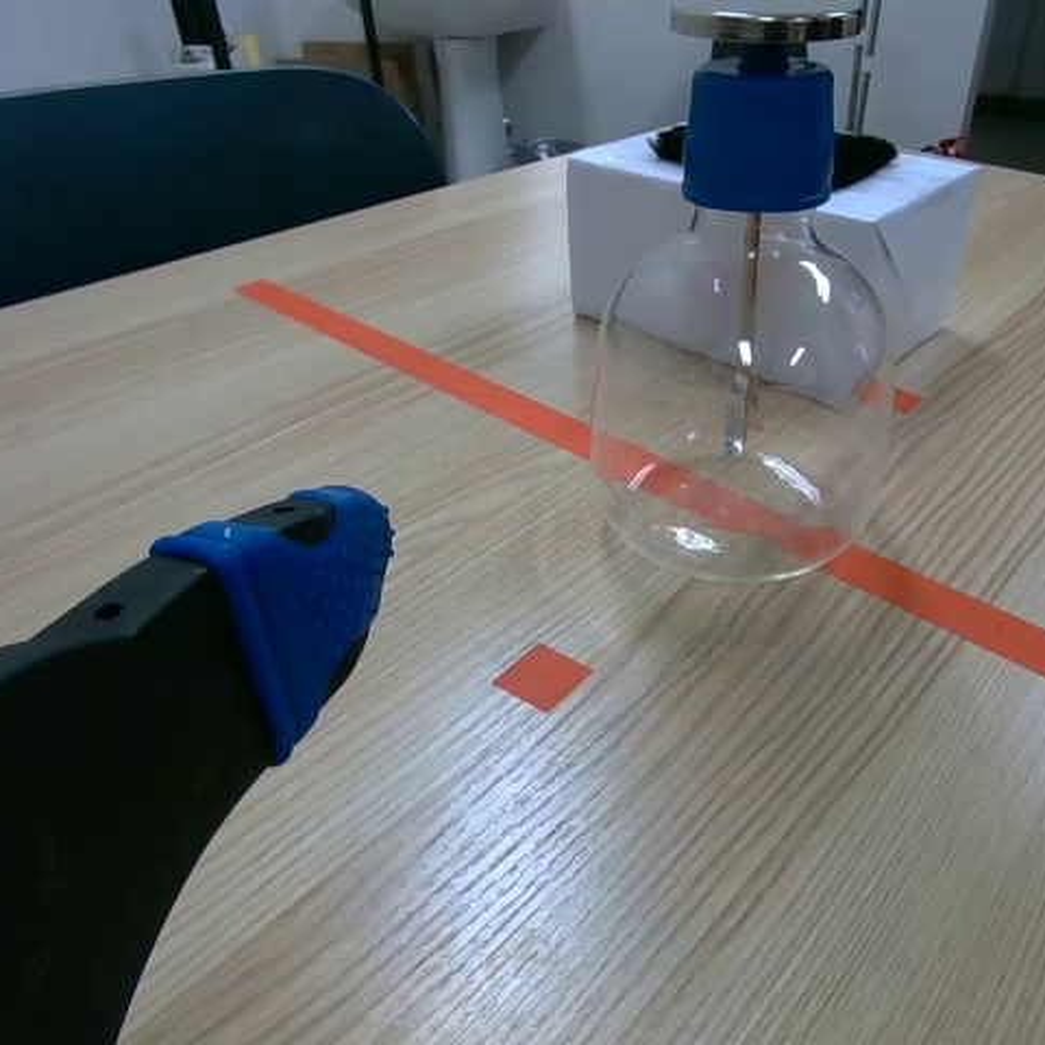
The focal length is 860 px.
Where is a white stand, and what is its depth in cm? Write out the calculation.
Location: (471, 88)
Edge pixels: (443, 110), (501, 103)
Size in the image = sqrt((501 - 443)**2 + (110 - 103)**2) = 58 px
Real size ~ 15.1 cm
Distance from the camera = focal length * real size / size in the image = 860 * 15.1 / 58 = 223.9 cm
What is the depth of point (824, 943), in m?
0.178
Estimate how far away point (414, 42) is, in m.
2.117
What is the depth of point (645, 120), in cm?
239.3
